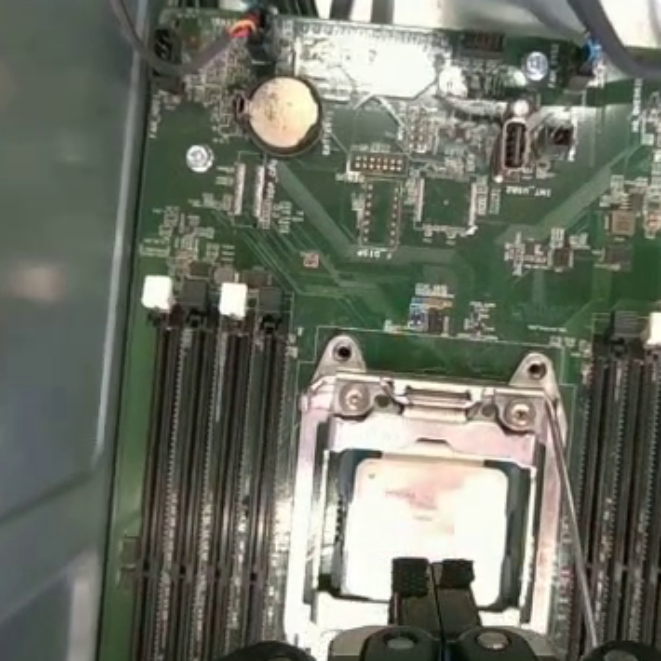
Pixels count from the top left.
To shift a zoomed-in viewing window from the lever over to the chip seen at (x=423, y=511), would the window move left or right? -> Left
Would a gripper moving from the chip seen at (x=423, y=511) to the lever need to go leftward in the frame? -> No
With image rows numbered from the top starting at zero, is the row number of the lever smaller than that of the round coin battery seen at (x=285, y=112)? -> No
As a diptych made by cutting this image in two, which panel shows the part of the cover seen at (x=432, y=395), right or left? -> Right
